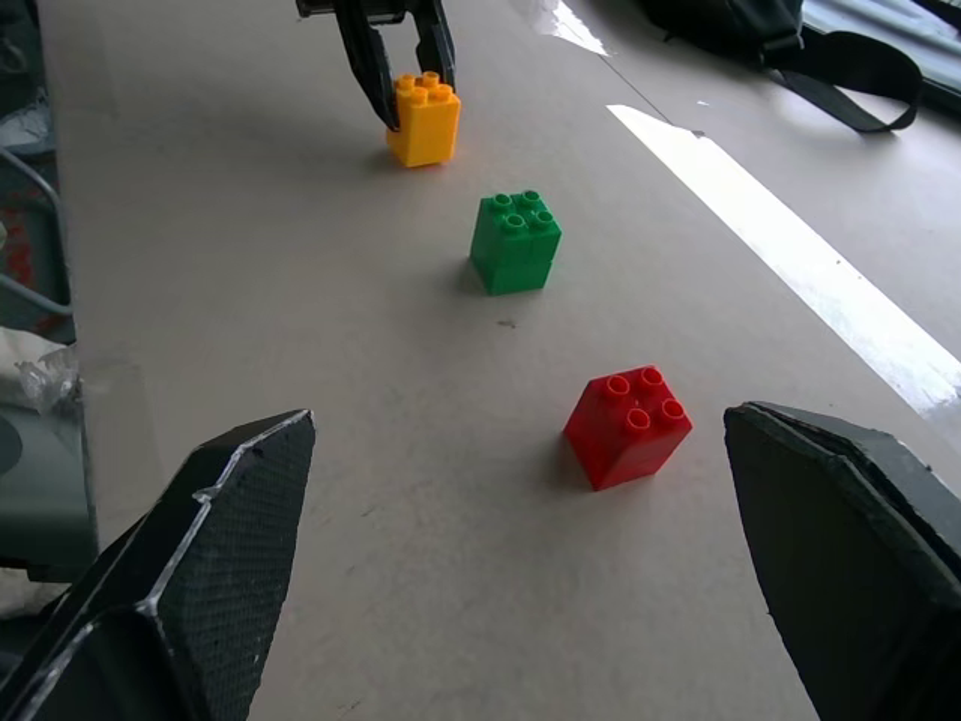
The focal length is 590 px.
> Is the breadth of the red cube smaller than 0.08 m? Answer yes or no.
Yes.
